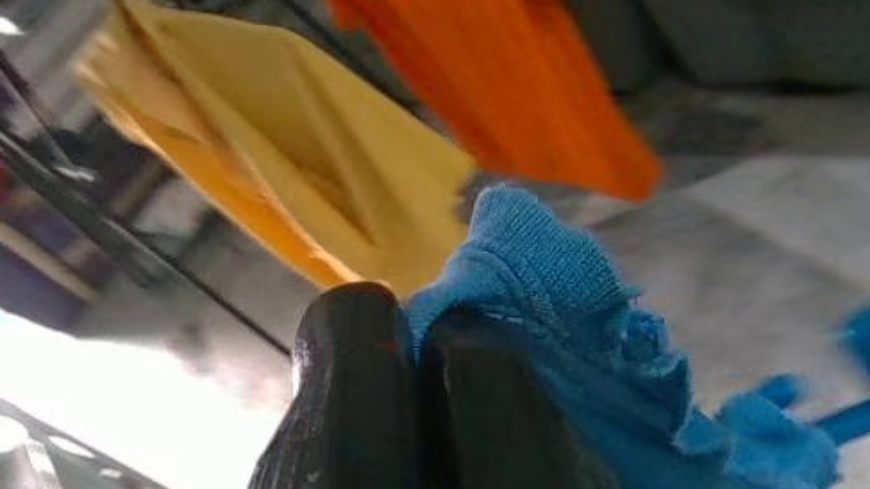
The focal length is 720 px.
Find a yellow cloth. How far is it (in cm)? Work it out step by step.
Location: (329, 174)
Edges: (223, 211), (332, 59)
Apparent size = sqrt((332 - 223)^2 + (211 - 59)^2) = 187 px
Actual size ≈ 22.9 cm
Depth = focal length * actual size / apparent size = 720 * 22.9 / 187 = 88.2 cm
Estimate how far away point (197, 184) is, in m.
0.871
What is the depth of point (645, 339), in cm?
10.1
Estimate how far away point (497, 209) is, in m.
0.099
